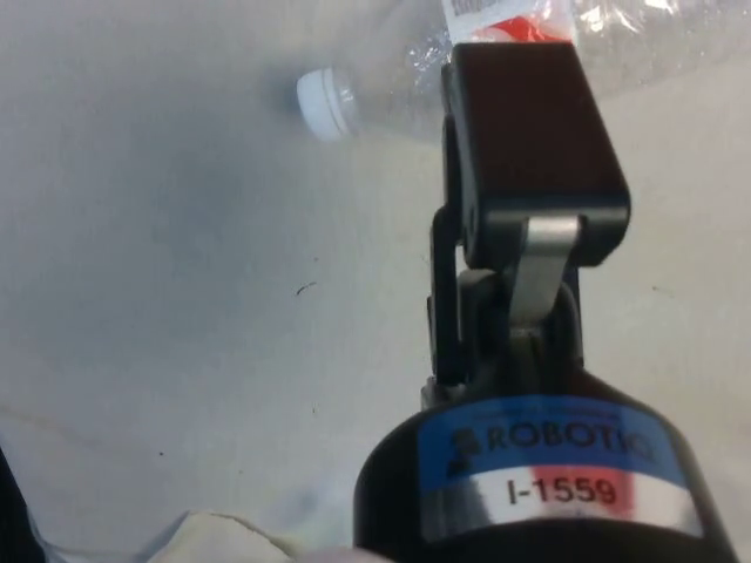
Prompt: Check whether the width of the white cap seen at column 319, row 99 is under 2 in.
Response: yes

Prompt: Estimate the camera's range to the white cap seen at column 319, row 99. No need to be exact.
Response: Measured from the camera, the white cap seen at column 319, row 99 is 13 in away.

